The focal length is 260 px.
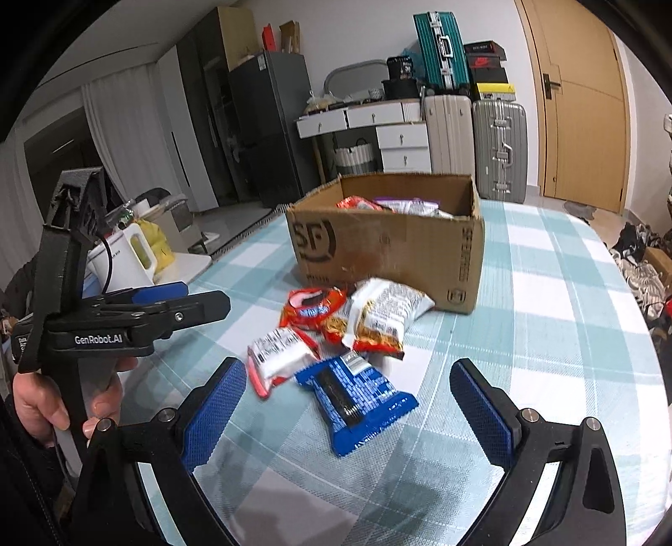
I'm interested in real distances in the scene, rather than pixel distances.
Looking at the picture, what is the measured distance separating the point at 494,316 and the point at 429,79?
66.53 inches

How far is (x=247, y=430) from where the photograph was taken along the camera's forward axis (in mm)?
179

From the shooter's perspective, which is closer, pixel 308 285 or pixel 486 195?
pixel 308 285

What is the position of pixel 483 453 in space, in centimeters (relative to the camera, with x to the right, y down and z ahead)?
(9.3, 11.2, 13.2)

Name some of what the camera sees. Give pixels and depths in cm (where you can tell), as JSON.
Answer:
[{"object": "blue pack", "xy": [355, 396], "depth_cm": 16.7}, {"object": "white kettle", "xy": [125, 261]}, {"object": "red cookie pack", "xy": [313, 307], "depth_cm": 24.6}, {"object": "white-and-red pack", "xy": [382, 315], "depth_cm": 19.5}]

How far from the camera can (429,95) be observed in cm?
122.6

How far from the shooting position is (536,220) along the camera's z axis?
1.209 feet

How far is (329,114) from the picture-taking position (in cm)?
150.7

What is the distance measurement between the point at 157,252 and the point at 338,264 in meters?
0.813

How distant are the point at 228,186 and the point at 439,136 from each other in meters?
2.216

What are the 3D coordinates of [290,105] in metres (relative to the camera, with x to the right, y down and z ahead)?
(-0.460, -1.500, 1.654)

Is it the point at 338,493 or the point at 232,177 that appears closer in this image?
the point at 338,493

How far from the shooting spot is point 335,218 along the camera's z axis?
23.3 centimetres

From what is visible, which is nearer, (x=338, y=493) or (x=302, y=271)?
(x=338, y=493)

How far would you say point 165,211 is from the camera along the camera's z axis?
104.3 cm

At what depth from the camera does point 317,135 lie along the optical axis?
177.9 cm

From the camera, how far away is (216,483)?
0.140 metres

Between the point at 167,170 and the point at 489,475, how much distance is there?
3.731 m
